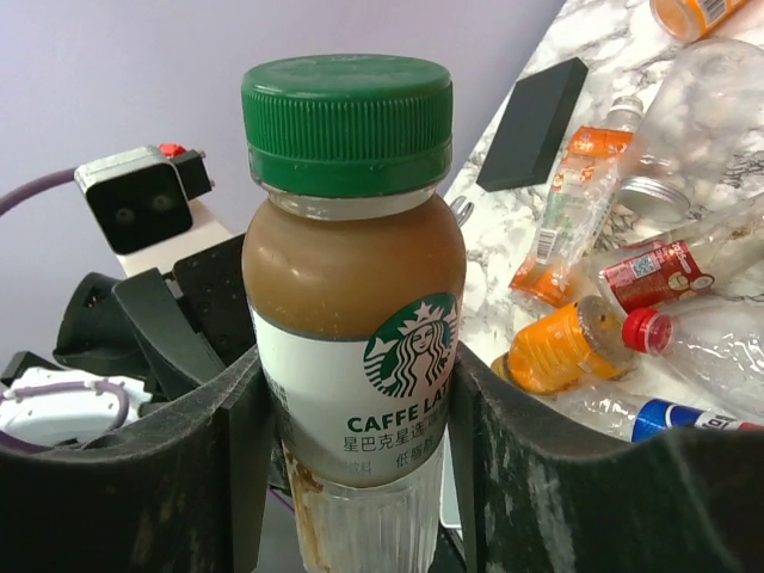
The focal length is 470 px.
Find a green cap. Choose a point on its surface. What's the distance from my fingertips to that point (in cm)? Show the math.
Where the fingertips would meet: at (367, 351), depth ≈ 14.9 cm
Green cap: at (343, 124), depth ≈ 7.5 cm
Forward = object depth - fingertip depth = 7.5 - 14.9 = -7.4 cm
Right of the fingertips ≈ -0.1 cm
Down from the fingertips ≈ -4.6 cm
Distance = √(forward² + right² + down²) = √((-7.4)² + (-0.1)² + (-4.6)²) = 8.7 cm
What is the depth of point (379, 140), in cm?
7.7
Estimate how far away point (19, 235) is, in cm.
58.8
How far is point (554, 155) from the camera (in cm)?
54.3
